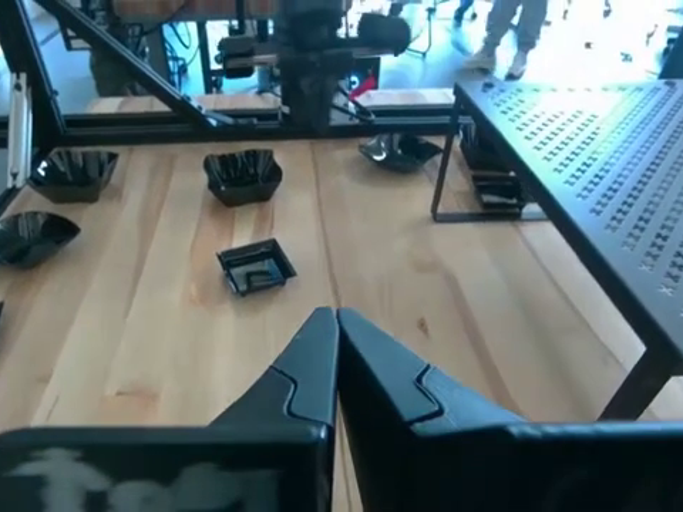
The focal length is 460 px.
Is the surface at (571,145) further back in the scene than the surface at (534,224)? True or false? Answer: False
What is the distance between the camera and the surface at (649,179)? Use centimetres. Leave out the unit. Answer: 30.9
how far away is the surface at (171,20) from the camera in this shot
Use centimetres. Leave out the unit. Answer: 152.6
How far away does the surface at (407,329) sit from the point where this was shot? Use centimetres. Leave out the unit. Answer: 40.5
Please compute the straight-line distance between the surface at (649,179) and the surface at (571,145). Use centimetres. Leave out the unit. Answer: 5.6
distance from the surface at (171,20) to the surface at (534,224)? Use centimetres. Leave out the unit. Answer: 148.2
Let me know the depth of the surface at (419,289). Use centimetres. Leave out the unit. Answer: 44.4
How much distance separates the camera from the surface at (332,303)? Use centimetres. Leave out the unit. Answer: 42.4
